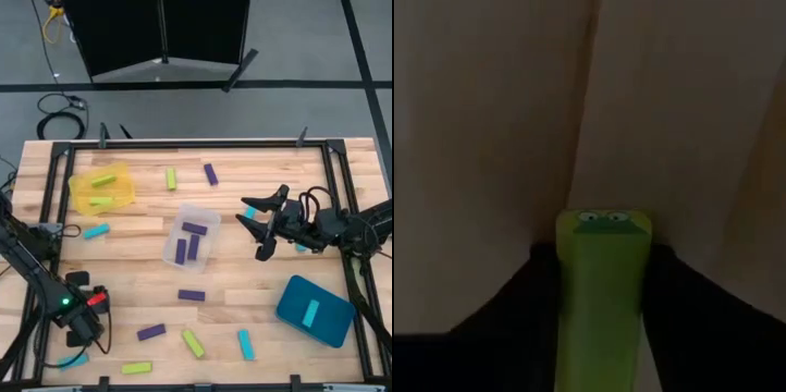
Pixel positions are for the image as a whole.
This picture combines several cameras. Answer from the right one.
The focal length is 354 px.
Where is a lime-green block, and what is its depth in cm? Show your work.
Position in the image: (599, 288)
Opposite edges: (563, 300), (640, 301)
Apparent size = sqrt((640 - 563)^2 + (301 - 300)^2) = 77 px
Physical size ≈ 2.1 cm
Depth = focal length * physical size / apparent size = 354 * 2.1 / 77 = 9.7 cm
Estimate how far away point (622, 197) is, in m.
0.098
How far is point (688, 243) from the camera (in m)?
0.103
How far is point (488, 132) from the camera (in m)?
0.097
